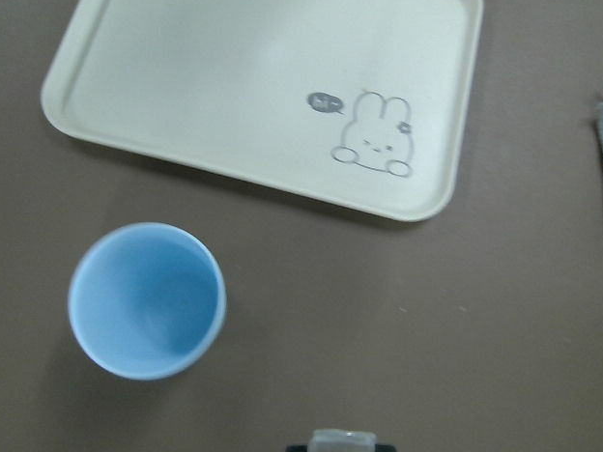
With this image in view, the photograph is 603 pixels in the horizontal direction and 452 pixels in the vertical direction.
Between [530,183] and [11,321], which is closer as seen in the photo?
[11,321]

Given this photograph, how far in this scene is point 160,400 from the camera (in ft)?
0.923

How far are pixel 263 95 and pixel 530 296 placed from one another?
9.37 inches

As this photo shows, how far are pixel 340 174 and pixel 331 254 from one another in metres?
0.059

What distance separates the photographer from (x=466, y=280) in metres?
0.304

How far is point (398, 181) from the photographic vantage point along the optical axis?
32.1 centimetres

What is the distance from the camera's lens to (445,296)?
0.988 feet

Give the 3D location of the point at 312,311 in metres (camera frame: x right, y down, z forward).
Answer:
(0.007, 0.057, 0.297)

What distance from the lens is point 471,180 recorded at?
0.322 metres

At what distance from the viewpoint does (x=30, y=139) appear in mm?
327

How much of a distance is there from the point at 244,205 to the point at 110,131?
114mm

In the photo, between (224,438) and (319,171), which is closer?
(224,438)

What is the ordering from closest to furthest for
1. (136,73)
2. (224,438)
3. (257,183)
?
1. (224,438)
2. (257,183)
3. (136,73)

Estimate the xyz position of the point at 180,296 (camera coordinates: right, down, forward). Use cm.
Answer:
(-7.6, 4.5, 28.1)

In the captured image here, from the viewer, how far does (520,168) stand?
0.326 metres

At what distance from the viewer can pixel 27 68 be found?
1.125 ft

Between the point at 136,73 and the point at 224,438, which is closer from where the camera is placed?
the point at 224,438

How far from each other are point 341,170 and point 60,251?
7.99 inches

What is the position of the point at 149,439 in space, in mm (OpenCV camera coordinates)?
(-94, 132, 275)

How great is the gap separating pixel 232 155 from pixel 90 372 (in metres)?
0.172

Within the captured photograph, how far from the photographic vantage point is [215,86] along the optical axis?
0.340 metres

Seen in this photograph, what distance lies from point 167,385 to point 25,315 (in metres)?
0.106

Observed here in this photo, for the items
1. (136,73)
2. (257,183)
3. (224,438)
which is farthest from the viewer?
(136,73)
